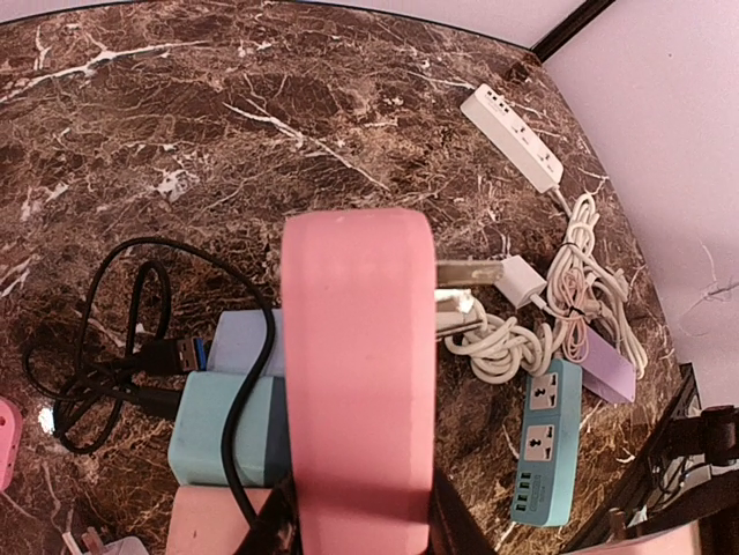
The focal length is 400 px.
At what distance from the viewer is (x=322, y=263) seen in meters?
0.076

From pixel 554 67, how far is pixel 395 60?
20.02 inches

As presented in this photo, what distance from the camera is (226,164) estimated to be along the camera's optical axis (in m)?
0.298

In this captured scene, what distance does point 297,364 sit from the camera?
0.076 meters

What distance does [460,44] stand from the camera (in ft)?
1.730

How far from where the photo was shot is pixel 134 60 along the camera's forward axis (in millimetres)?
286

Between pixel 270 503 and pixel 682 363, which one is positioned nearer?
pixel 270 503

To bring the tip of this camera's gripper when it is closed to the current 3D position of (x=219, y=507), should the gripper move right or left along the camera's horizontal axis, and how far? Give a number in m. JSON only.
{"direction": "left", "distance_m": 0.044}

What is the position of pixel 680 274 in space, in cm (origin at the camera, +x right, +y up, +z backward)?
(61.8, 0.8, -58.8)

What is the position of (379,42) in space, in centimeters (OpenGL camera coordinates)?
(2.5, 29.7, -43.8)

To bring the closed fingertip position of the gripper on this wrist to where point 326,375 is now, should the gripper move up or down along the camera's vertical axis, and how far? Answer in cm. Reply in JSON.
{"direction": "up", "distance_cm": 3.5}

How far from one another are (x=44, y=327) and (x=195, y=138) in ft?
0.614

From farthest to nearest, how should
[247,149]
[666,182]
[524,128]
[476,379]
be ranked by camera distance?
[666,182], [524,128], [476,379], [247,149]

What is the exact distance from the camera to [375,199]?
0.351 m

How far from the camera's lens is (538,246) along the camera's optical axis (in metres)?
0.440

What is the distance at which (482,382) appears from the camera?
340mm

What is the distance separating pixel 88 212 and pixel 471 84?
0.490 metres

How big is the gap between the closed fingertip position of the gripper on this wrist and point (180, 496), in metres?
0.060

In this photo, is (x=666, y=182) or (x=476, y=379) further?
(x=666, y=182)

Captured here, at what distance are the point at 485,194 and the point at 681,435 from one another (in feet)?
1.607

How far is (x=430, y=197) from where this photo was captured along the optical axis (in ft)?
1.253

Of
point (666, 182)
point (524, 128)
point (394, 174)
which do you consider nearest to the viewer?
point (394, 174)

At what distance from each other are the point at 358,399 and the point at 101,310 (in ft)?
0.746

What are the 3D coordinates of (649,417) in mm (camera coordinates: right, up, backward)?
(438, -209, -461)

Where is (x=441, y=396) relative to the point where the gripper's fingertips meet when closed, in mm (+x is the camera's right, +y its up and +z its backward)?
(66, -44, -225)

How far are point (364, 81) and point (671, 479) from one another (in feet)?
2.426

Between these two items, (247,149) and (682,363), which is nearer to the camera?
(247,149)
